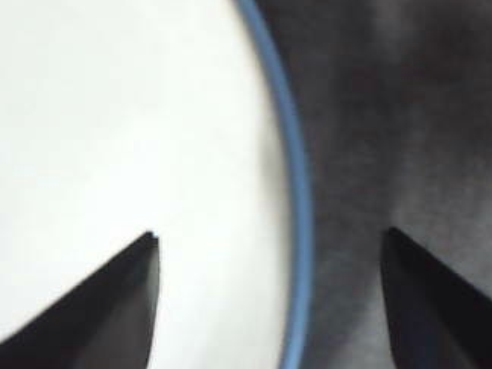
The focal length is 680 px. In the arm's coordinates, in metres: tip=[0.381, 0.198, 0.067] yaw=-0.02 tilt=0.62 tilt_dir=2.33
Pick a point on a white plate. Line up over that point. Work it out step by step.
White plate: at (28, 75)
Going straight down, the gripper lands at: (296, 244)
Error right in the picture: about -0.081 m
Error up in the picture: about 0.035 m
Picture right, in the arm's axes = (cos(yaw), sin(yaw)) = (cos(-0.02), sin(-0.02)) = (1.000, -0.020)
Picture up, in the arm's axes = (-sin(yaw), cos(yaw)) = (0.020, 1.000)
Move = error right * picture right + error up * picture up = -0.081 * (1.000, -0.020) + 0.035 * (0.020, 1.000) = (-0.080, 0.037) m
Goal = tip + move = (0.381, 0.198) + (-0.080, 0.037) = (0.301, 0.235) m
Distance to move = sqrt((-0.080)^2 + 0.037^2) = 0.088 m
Lined up before the move (within 0.02 m)? 0.088 >= 0.02, so no
